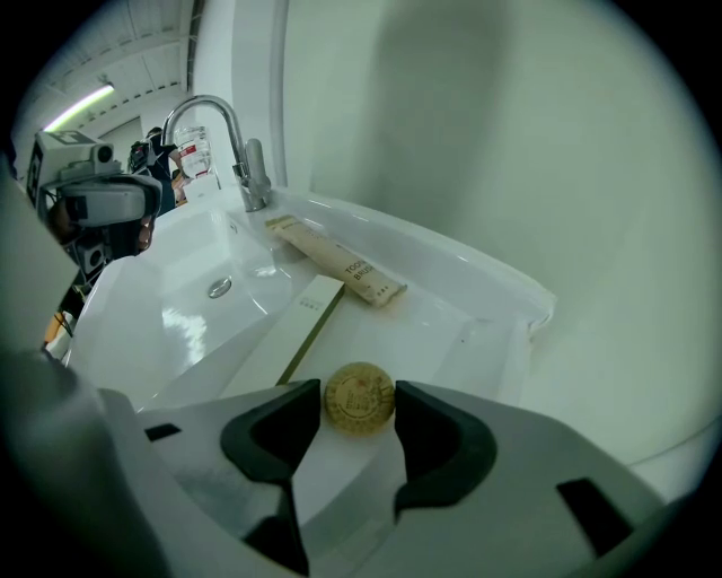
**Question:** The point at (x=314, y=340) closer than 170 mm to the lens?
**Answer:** yes

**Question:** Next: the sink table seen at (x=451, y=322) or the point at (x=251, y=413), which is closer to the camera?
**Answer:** Measured from the camera, the closer of the sink table seen at (x=451, y=322) and the point at (x=251, y=413) is the point at (x=251, y=413).

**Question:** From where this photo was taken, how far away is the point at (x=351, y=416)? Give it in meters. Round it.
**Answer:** The distance between the lens and the point at (x=351, y=416) is 0.09 m.

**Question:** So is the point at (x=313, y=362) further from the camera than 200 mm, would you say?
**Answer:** no

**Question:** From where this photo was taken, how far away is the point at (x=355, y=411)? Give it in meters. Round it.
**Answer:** The point at (x=355, y=411) lies at roughly 0.09 m from the camera.

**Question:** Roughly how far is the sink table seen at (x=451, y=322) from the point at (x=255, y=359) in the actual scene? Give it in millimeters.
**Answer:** Between the sink table seen at (x=451, y=322) and the point at (x=255, y=359), the distance is 169 mm.

